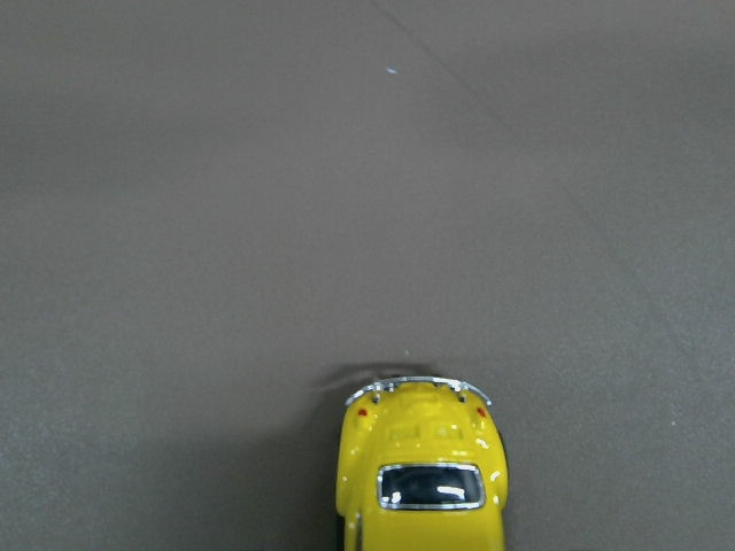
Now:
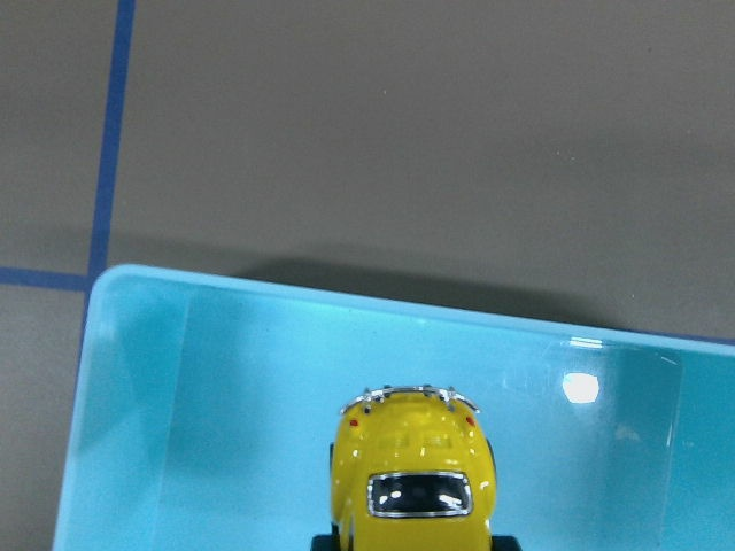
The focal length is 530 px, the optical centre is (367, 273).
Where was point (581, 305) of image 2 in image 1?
out of view
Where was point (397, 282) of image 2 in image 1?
out of view
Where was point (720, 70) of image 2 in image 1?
out of view
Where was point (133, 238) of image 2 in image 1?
out of view
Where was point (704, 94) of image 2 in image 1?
out of view
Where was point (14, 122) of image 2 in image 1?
out of view
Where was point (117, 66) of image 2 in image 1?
out of view
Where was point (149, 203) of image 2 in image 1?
out of view
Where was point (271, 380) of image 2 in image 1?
out of view
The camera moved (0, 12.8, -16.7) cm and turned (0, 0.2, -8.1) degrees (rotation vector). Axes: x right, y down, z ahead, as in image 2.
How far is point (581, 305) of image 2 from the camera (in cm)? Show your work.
Match in image 1: out of view, so can't triangulate
Depth by eye ≈ 33.1 cm
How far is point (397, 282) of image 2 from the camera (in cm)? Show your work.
Match in image 1: out of view, so can't triangulate
Depth by eye ≈ 32.7 cm
